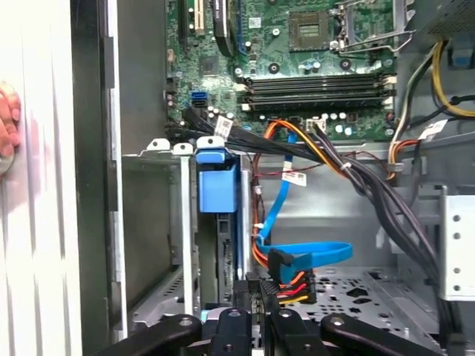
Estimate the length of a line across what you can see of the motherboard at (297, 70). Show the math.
Actual size ≈ 24.5 cm
Edges: (168, 70), (395, 70)
Apparent size = 395 − 168 = 227 px
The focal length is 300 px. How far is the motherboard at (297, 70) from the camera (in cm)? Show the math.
Depth = focal length × actual size / apparent size = 300 × 24.5 / 227 = 32.4 cm
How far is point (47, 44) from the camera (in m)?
0.372
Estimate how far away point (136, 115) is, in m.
0.236
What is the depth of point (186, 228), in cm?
19.2
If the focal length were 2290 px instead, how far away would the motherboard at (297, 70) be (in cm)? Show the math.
Depth = focal length × actual size / apparent size = 2290 × 24.5 / 227 = 247.2 cm
